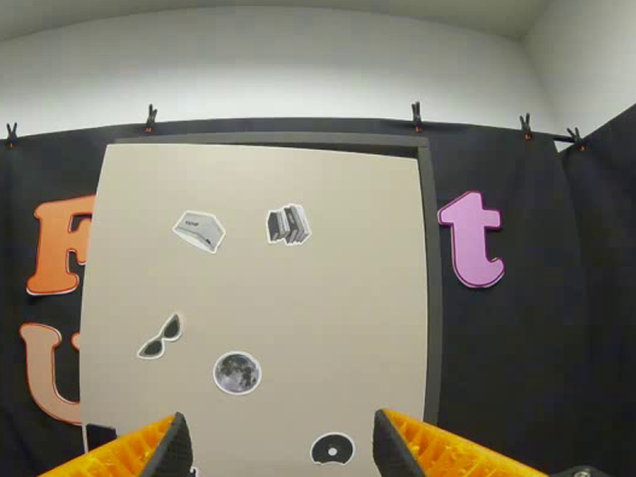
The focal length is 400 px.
Q: distance camera the spot at pixel column 44, row 187
Options: 16.2 inches | 35.2 inches
A: 35.2 inches
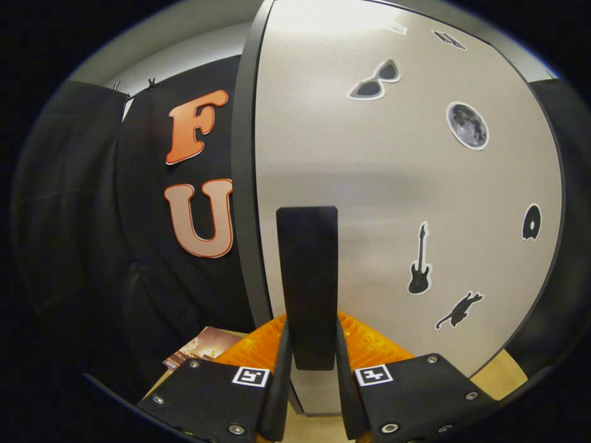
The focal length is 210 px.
Q: distance camera the shoe cabinet door at column 346, row 180
Options: 9.0 inches | 6.0 inches
A: 6.0 inches
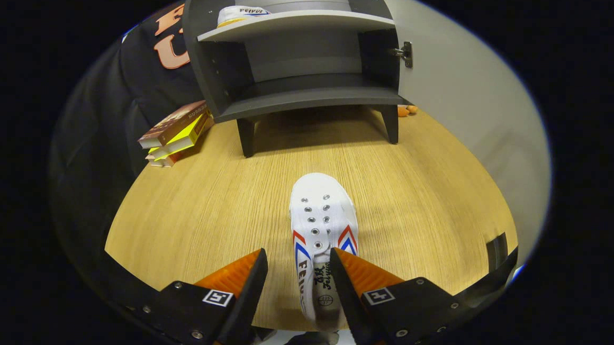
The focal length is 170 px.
Q: distance camera the wooden tabletop at column 194, row 217
Options: 17.0 inches | 10.4 inches
A: 10.4 inches
